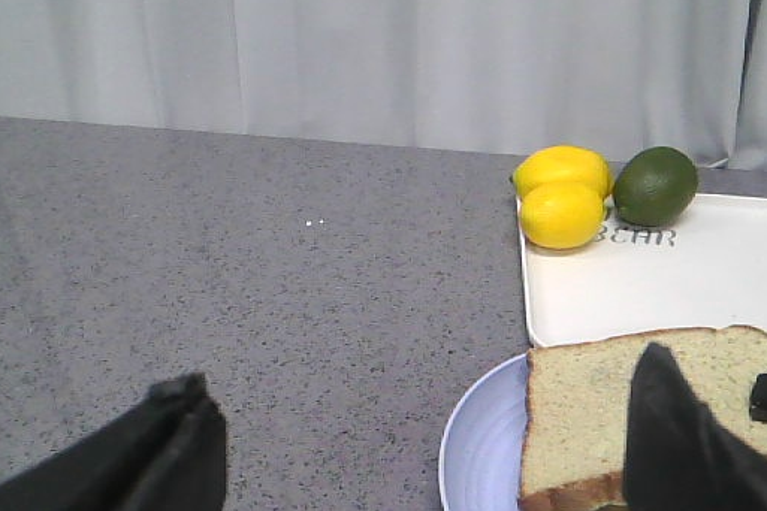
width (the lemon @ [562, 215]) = 6.9 cm
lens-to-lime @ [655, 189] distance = 63.3 cm
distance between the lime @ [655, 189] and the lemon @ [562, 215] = 9.7 cm
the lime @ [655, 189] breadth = 7.7 cm
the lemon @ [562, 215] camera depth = 59.5 cm
